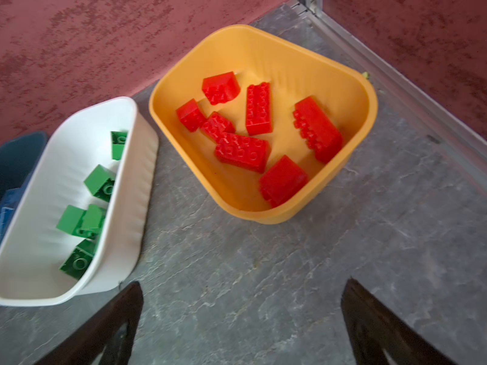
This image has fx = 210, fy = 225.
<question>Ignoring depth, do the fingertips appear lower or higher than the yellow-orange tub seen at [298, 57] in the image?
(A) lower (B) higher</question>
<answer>(A)</answer>
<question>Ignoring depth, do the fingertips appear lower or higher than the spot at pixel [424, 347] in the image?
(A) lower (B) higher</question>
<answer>(B)</answer>
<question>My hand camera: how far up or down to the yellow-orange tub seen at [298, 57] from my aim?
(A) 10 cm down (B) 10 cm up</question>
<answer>(B)</answer>
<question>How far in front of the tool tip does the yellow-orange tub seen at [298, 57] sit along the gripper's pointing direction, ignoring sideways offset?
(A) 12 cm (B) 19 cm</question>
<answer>(B)</answer>
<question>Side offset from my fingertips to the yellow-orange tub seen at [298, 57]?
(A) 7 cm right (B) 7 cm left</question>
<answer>(A)</answer>
